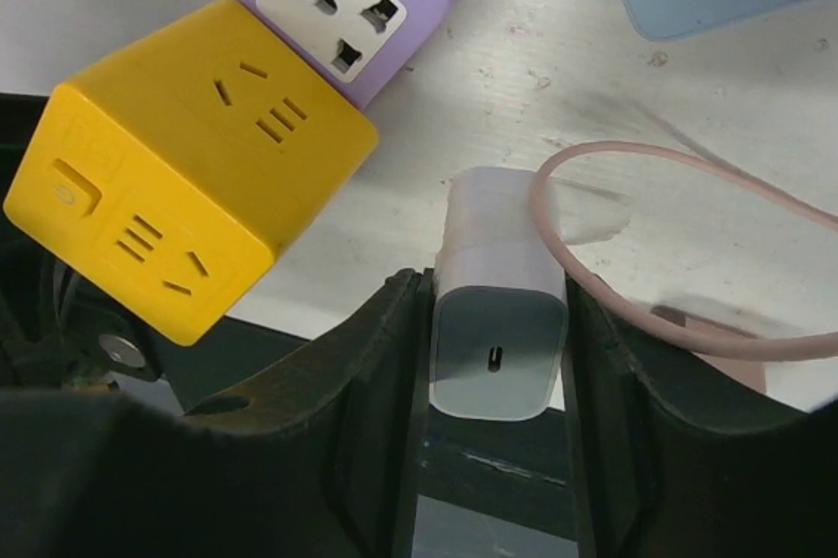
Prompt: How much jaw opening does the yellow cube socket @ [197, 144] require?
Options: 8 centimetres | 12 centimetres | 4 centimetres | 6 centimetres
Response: 6 centimetres

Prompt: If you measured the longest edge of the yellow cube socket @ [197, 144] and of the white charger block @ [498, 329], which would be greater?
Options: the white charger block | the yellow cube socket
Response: the yellow cube socket

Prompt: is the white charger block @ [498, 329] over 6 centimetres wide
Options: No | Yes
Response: No

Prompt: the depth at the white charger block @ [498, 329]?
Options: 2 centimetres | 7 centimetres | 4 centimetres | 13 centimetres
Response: 13 centimetres

